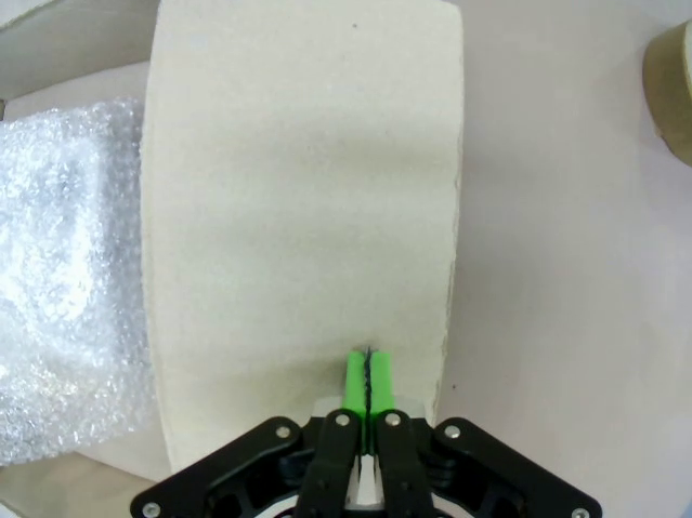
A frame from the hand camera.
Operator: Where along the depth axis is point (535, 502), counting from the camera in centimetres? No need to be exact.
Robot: 7 cm
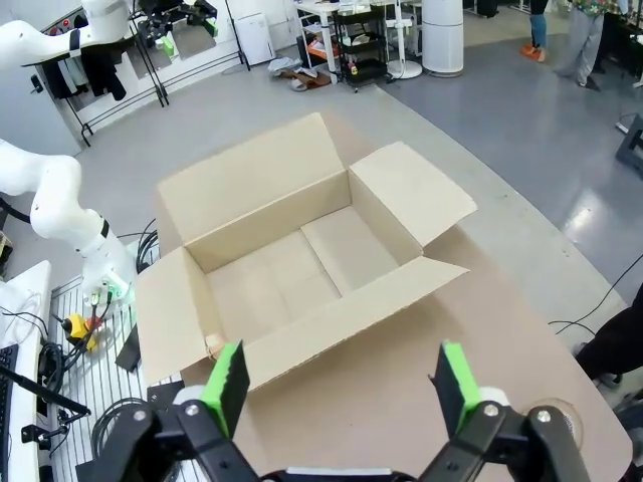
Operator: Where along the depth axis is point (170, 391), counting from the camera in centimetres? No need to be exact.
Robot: 70 cm
